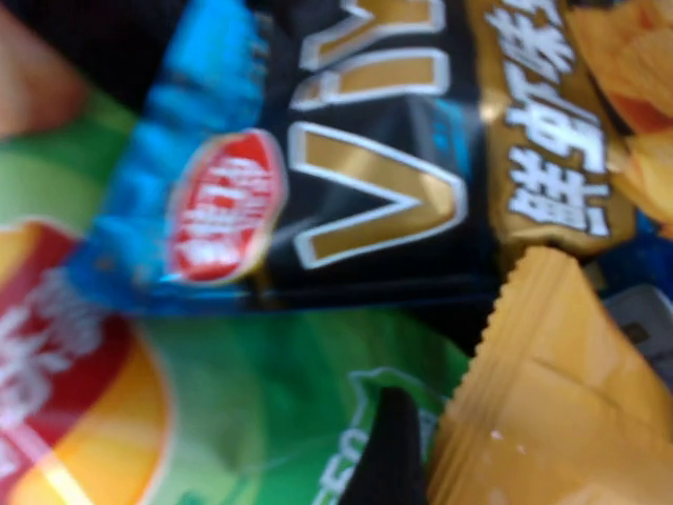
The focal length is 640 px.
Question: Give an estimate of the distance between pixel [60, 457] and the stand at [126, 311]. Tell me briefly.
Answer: This image doesn't seem to have a stand in it.

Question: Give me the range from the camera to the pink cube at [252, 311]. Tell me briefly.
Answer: I can't tell, because I don't see any pink cube.

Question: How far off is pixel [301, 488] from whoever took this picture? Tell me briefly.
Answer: About 12.3 cm.

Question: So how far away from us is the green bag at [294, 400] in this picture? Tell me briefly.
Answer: Somewhere near 13.0 cm.

